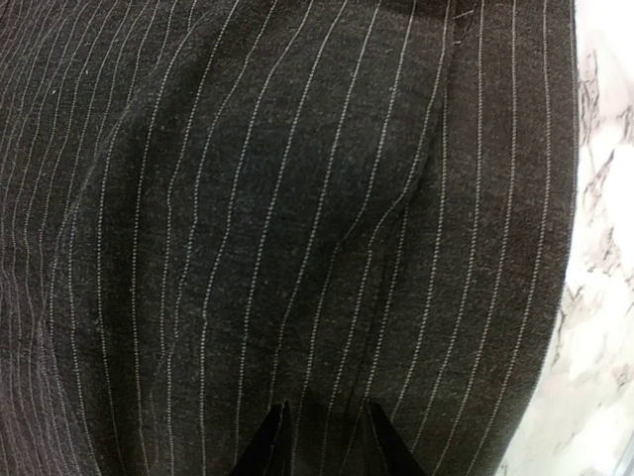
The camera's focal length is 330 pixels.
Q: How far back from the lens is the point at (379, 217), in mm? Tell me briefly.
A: The range from the camera to the point at (379, 217) is 93 mm.
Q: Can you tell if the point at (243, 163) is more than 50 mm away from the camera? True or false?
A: True
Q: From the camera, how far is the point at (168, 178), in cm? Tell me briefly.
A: The camera sees the point at (168, 178) at a depth of 9.5 cm.
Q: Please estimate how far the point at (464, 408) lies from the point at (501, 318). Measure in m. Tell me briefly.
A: The distance from the point at (464, 408) to the point at (501, 318) is 0.032 m.
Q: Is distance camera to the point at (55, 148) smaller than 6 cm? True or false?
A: False
